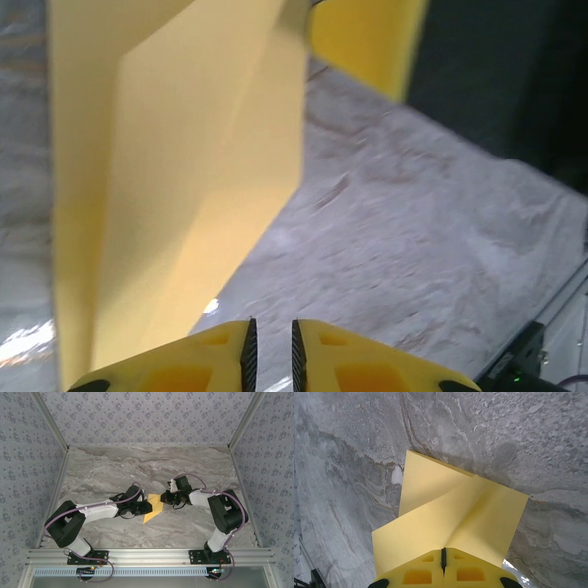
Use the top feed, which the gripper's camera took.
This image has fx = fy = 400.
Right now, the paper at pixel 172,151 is 6.9 centimeters from the gripper tips.
